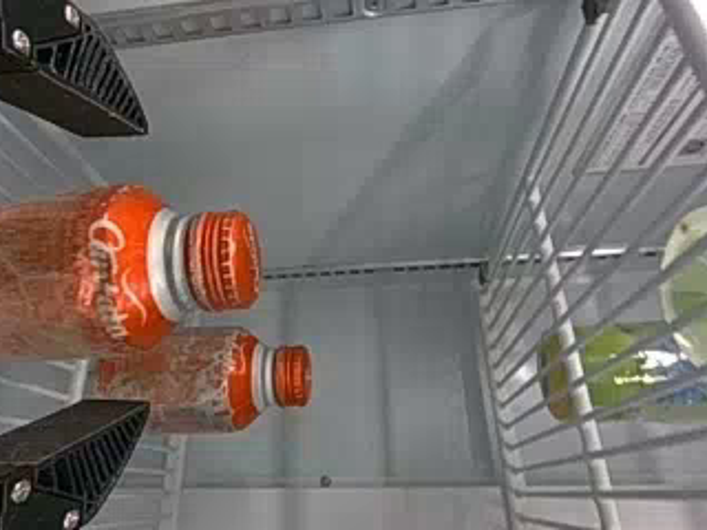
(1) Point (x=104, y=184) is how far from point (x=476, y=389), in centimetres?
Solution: 35.3 centimetres
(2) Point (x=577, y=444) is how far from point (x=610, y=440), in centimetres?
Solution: 2.9 centimetres
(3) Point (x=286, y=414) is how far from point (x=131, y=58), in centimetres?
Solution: 32.9 centimetres
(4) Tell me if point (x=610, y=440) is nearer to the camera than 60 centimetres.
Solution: Yes
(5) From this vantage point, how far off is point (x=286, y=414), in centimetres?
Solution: 44.6 centimetres
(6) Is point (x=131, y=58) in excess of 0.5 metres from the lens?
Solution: No
